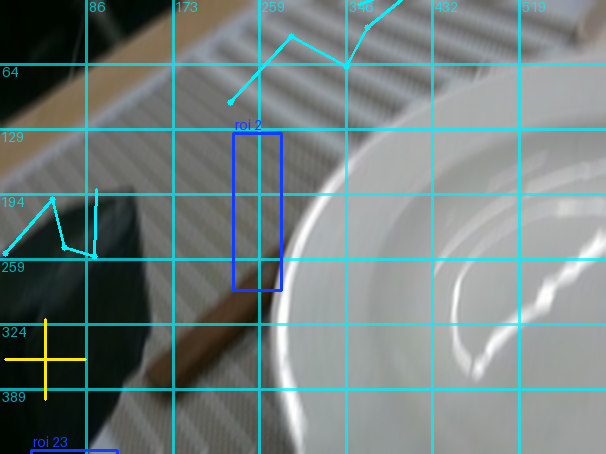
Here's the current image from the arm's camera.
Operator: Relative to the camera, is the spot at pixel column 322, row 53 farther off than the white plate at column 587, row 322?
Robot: yes
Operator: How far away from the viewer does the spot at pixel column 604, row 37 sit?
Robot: 28.2 cm
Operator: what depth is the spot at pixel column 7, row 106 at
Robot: 173.1 cm
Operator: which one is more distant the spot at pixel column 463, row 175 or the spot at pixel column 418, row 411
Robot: the spot at pixel column 463, row 175
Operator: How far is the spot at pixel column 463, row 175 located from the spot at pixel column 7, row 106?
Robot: 177.0 cm
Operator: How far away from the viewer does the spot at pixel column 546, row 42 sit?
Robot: 29.8 cm
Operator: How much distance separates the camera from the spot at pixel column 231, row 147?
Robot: 31.9 cm
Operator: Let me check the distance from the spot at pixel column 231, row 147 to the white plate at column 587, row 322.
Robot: 19.7 cm
